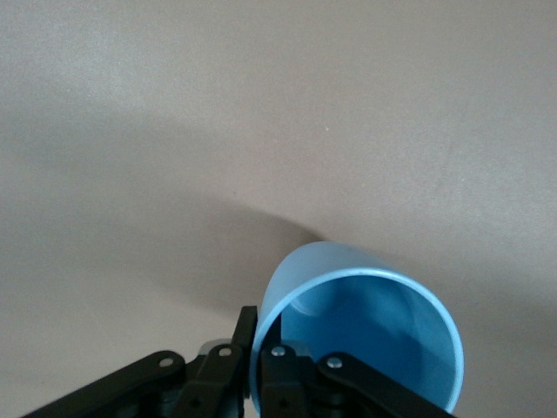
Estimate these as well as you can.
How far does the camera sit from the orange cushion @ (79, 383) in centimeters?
Not in view.
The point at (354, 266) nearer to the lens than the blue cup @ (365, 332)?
Yes.
